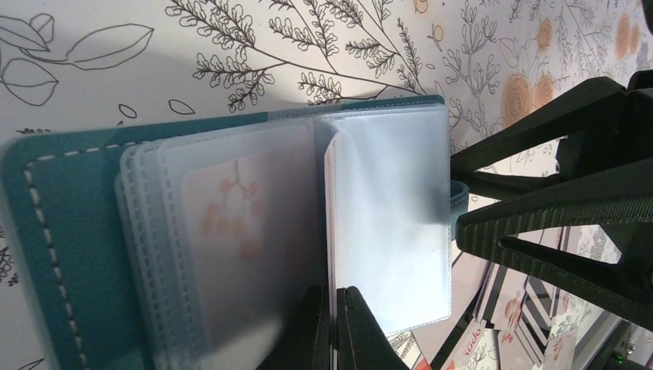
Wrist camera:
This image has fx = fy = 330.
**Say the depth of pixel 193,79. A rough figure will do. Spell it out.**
nine centimetres

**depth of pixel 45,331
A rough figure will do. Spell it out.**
eight centimetres

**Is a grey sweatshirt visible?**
no

